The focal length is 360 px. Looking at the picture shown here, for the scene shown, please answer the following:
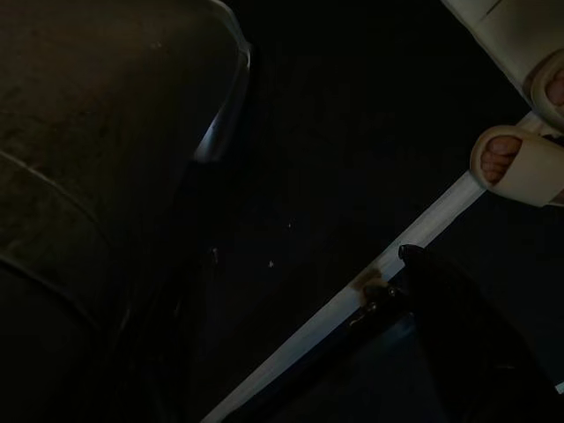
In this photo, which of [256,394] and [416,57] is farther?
[256,394]

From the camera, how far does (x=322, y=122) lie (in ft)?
1.749

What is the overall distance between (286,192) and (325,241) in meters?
0.108

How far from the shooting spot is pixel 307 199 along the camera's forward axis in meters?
0.577

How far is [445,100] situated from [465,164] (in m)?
0.106

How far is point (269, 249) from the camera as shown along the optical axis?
615 mm

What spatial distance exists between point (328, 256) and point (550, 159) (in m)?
0.357

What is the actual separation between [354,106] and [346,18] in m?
0.118

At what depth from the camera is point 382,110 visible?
52.8cm

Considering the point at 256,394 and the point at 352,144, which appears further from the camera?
the point at 256,394

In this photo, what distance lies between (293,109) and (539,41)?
354 mm

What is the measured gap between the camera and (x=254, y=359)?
722mm

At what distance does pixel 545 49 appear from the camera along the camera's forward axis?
501 mm

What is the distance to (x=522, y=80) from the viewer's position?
51.3cm

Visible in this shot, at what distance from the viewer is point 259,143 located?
0.548 metres

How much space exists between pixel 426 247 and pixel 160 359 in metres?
0.599

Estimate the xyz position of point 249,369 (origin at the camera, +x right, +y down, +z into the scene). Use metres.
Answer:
(-0.067, 0.334, 0.734)

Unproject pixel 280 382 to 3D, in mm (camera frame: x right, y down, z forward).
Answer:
(-4, 365, 743)

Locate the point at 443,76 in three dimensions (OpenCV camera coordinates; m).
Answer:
(0.232, -0.190, 0.513)

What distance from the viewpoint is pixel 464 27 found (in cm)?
49.4

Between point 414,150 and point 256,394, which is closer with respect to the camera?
point 414,150
